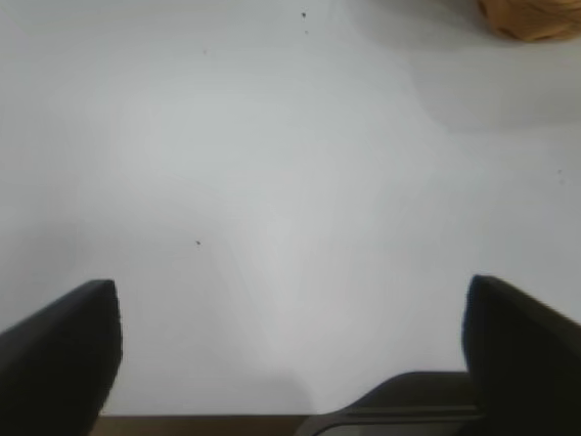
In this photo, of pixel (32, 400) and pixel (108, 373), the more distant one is pixel (108, 373).
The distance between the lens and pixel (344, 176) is 31.7 centimetres.
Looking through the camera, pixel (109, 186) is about 30.7 centimetres away.
